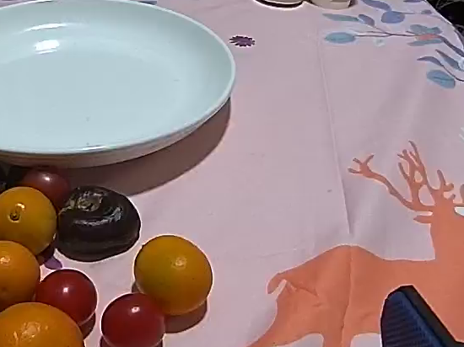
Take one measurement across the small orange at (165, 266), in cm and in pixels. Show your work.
Actual span ≈ 4.0 cm
Edges: (142, 246), (204, 301)
Apparent span = √((204 - 142)² + (301 - 246)²) = 83 px
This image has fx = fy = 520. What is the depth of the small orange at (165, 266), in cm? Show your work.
Depth = focal length · actual span / apparent span = 520 · 4.0 / 83 = 25.1 cm
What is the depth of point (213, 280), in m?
0.266
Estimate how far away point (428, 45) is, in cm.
51.7
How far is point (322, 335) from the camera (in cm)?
23.3
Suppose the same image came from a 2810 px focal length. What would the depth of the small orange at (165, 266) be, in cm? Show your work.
Depth = focal length · actual span / apparent span = 2810 · 4.0 / 83 = 135.4 cm
